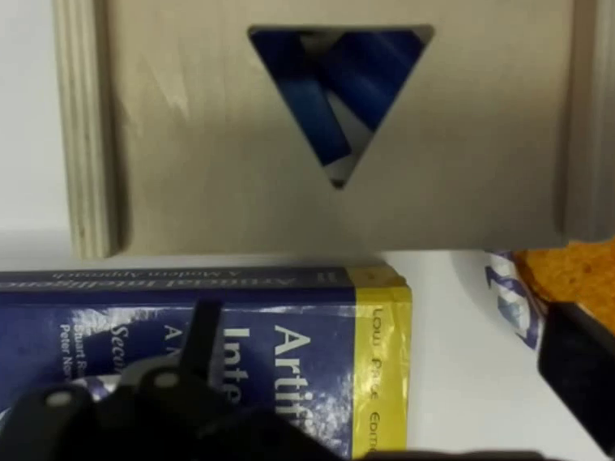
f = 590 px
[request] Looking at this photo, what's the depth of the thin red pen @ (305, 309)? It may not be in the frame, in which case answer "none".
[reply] none
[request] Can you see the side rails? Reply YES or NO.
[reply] YES
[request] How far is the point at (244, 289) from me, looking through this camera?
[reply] 25.9cm
